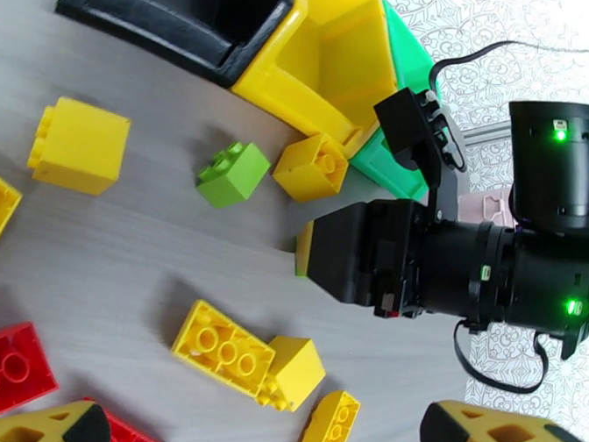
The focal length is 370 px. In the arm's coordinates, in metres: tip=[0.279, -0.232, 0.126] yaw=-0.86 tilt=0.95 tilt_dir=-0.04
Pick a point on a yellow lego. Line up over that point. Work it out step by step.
Yellow lego: pixel (77, 152)
Going straight down, the gripper lands at: (103, 376)
Gap right in the image ~ -0.032 m
Gap up in the image ~ 0.101 m
Image right, in the arm's axes = (cos(yaw), sin(yaw)) = (cos(-0.86), sin(-0.86)) = (0.652, -0.758)
Image up, in the arm's axes = (-sin(yaw), cos(yaw)) = (0.758, 0.652)
Move = gap right * image right + gap up * image up = -0.032 * (0.652, -0.758) + 0.101 * (0.758, 0.652) = (0.056, 0.090) m
New position = tip + move = (0.279, -0.232) + (0.056, 0.090) = (0.335, -0.142) m
Distance to move = sqrt(0.056**2 + 0.090**2) = 0.106 m
Lined up before moving (within 0.02 m)? 0.106 >= 0.02, so no
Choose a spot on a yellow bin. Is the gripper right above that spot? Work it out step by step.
Yellow bin: pixel (321, 74)
Going straight down, the gripper lands at: (103, 376)
Gap right in the image ~ 0.174 m
Gap up in the image ~ 0.254 m
Image right, in the arm's axes = (cos(yaw), sin(yaw)) = (cos(-0.86), sin(-0.86)) = (0.652, -0.758)
Image up, in the arm's axes = (-sin(yaw), cos(yaw)) = (0.758, 0.652)
Move = gap right * image right + gap up * image up = 0.174 * (0.652, -0.758) + 0.254 * (0.758, 0.652) = (0.306, 0.034) m
New position = tip + move = (0.279, -0.232) + (0.306, 0.034) = (0.585, -0.198) m
Distance to move = sqrt(0.306**2 + 0.034**2) = 0.308 m
Lined up (within 0.02 m)? 0.308 >= 0.02, so no
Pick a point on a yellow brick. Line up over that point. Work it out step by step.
Yellow brick: pixel (325, 437)
Going straight down, the gripper lands at: (103, 376)
Gap right in the image ~ 0.161 m
Gap up in the image ~ -0.063 m
Image right, in the arm's axes = (cos(yaw), sin(yaw)) = (cos(-0.86), sin(-0.86)) = (0.652, -0.758)
Image up, in the arm's axes = (-sin(yaw), cos(yaw)) = (0.758, 0.652)
Move = gap right * image right + gap up * image up = 0.161 * (0.652, -0.758) + (-0.063) * (0.758, 0.652) = (0.057, -0.163) m
New position = tip + move = (0.279, -0.232) + (0.057, -0.163) = (0.336, -0.395) m
Distance to move = sqrt(0.057**2 + (-0.163)**2) = 0.173 m
Lined up before moving (within 0.02 m)? 0.173 >= 0.02, so no
